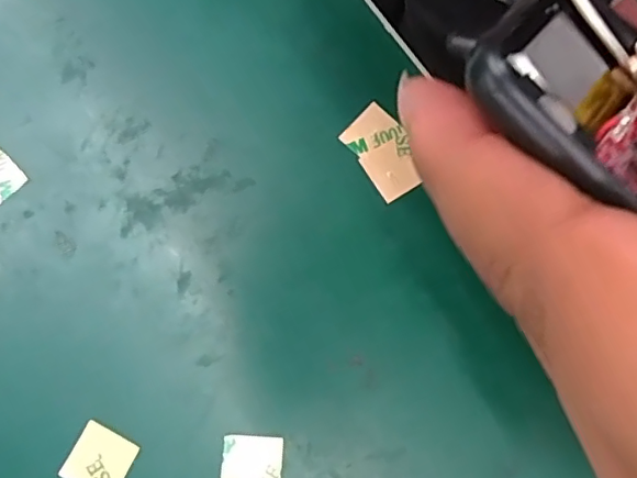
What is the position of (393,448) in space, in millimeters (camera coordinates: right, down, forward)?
(20, 54, 162)

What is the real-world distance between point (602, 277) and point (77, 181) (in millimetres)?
146

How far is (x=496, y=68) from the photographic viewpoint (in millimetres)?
90

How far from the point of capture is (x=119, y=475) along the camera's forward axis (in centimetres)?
16.0

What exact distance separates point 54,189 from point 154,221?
0.03 m

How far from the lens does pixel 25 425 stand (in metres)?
0.16

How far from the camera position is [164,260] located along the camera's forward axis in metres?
0.17

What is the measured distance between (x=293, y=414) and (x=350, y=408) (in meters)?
0.01

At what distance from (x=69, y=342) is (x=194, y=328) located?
0.111 ft

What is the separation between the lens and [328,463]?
0.531 ft

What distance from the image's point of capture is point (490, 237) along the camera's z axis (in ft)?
0.28

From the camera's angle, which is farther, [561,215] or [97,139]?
[97,139]

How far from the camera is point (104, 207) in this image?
17.4 centimetres

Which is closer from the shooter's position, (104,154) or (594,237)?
(594,237)

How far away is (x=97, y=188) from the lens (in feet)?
0.58

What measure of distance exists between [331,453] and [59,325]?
8.0cm

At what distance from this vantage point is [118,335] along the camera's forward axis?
0.552 feet

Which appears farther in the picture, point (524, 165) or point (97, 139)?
point (97, 139)

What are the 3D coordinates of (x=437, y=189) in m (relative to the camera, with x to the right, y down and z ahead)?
(0.018, -0.008, 0.096)

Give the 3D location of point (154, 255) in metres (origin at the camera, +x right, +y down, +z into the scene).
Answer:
(-0.045, 0.005, 0.172)

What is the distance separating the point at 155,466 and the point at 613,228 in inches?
5.09
